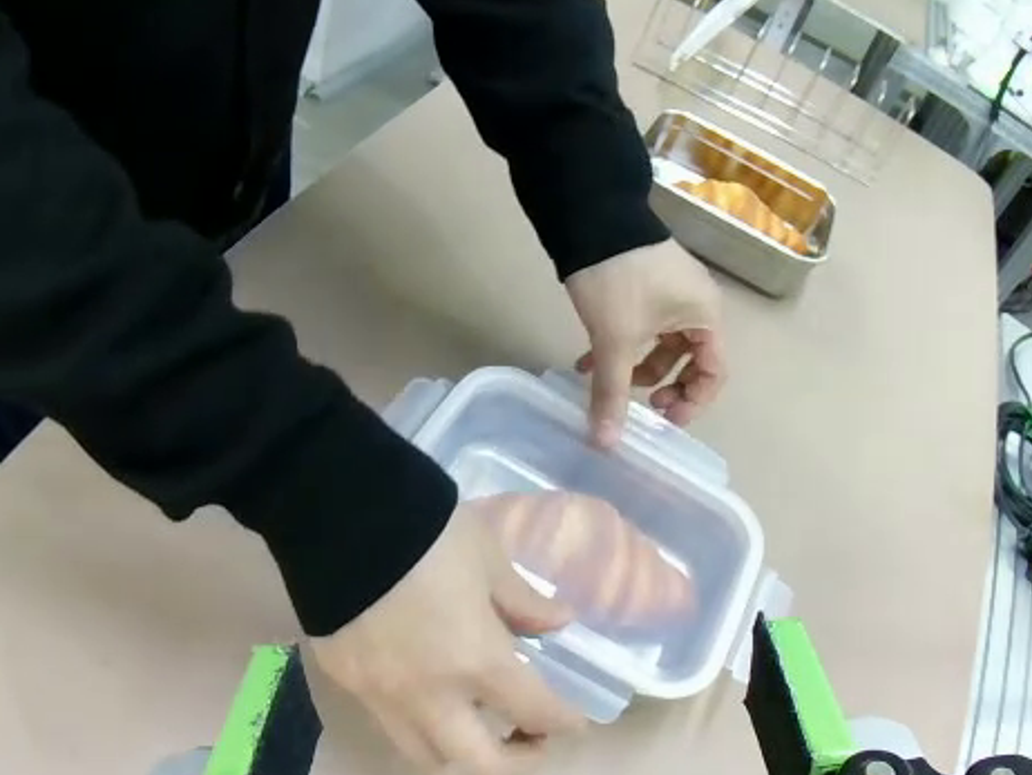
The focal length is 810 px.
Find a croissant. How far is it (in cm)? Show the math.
Pixel: (568, 537)
Endpoints: (522, 494), (668, 629)
Apparent size = √((668 − 522)² + (629 − 494)²) = 199 px
Actual size ≈ 11.1 cm
Depth = focal length × actual size / apparent size = 810 × 11.1 / 199 = 45.2 cm
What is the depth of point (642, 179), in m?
0.430
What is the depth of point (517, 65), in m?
0.415
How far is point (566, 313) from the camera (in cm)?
58.8
